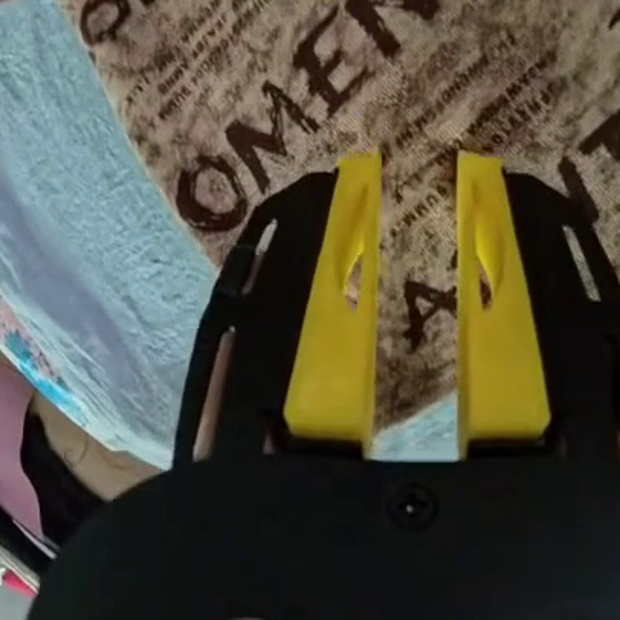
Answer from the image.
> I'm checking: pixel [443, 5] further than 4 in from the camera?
yes
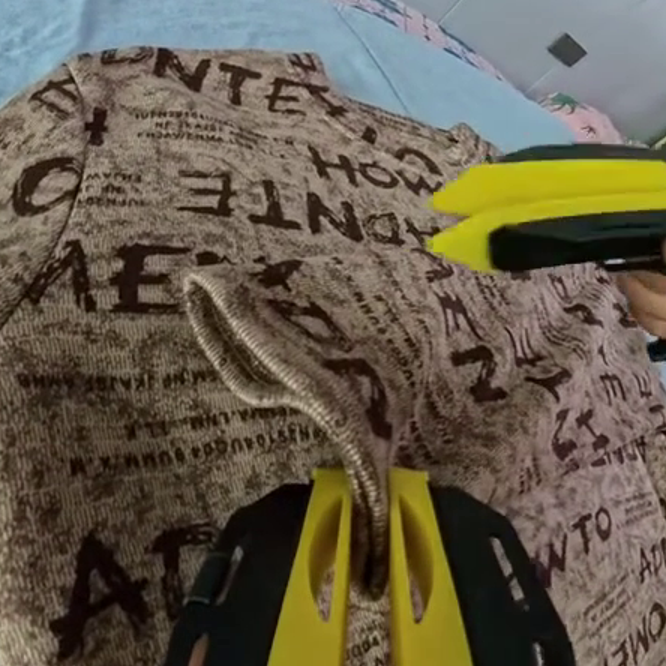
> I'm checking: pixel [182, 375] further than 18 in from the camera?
no
